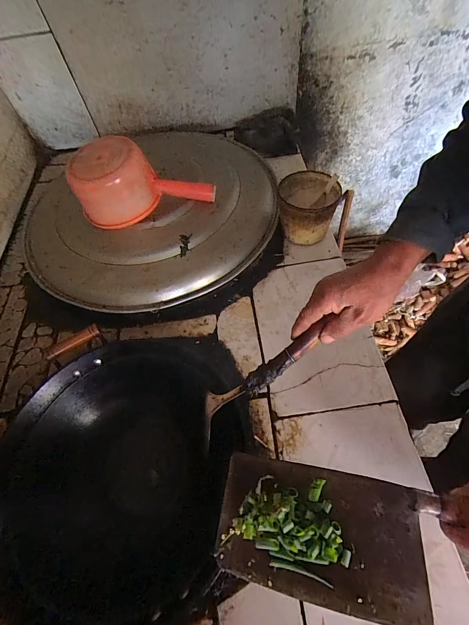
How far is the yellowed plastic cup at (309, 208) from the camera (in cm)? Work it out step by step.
Edge pixels: (308, 170), (308, 246)
Physical size ~ 16.0 cm
Apparent size = 246 - 170 = 76 px
Focal length ~ 300 px
Distance from the camera = focal length * physical size / apparent size = 300 * 16.0 / 76 = 63.2 cm
